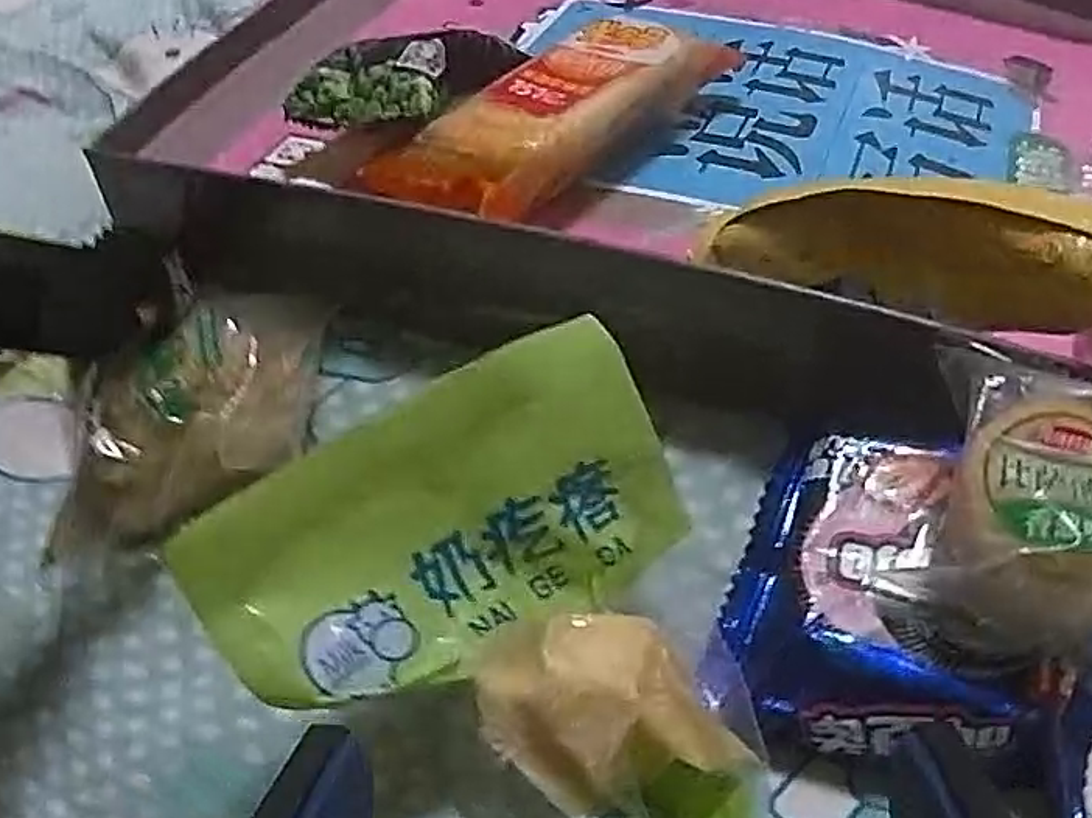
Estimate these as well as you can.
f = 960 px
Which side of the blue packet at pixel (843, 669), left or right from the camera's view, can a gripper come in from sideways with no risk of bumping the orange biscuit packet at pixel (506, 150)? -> right
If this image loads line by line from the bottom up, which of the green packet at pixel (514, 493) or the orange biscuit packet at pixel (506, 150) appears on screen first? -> the green packet
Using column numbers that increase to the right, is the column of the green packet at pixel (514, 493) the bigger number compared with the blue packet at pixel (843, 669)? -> no
